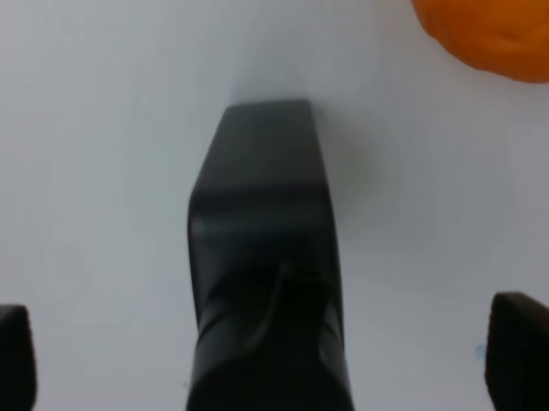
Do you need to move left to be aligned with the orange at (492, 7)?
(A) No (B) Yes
(A)
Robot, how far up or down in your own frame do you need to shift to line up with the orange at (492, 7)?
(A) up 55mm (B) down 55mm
(A)
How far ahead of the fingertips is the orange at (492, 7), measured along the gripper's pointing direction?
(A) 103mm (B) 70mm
(B)
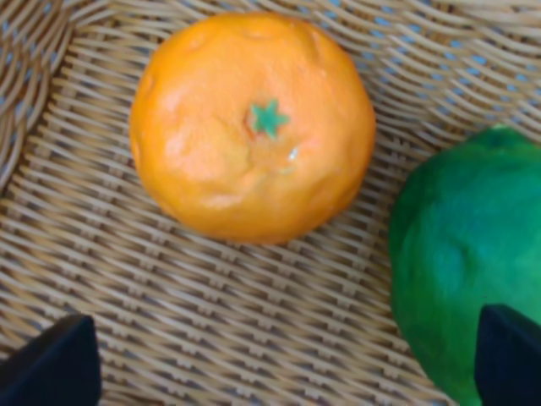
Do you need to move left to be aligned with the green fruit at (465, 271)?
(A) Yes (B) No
(B)
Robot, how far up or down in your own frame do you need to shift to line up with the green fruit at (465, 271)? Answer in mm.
up 3mm
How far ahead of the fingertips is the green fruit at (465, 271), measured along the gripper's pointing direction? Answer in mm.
26mm
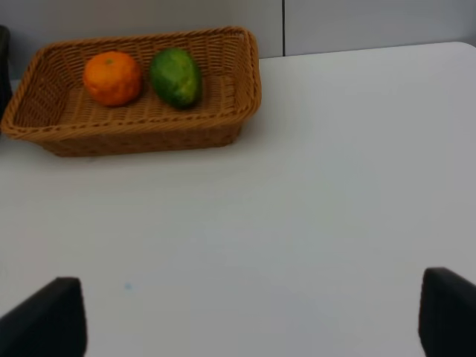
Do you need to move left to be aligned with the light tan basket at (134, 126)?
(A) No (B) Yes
(B)
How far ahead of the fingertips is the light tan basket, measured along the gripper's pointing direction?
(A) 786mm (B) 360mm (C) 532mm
(B)
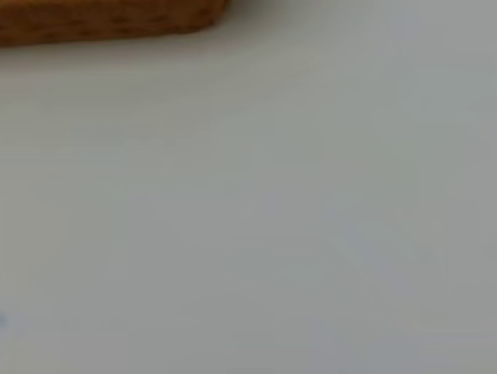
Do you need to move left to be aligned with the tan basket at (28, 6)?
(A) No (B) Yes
(B)
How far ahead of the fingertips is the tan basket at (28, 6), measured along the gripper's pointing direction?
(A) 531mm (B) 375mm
(B)
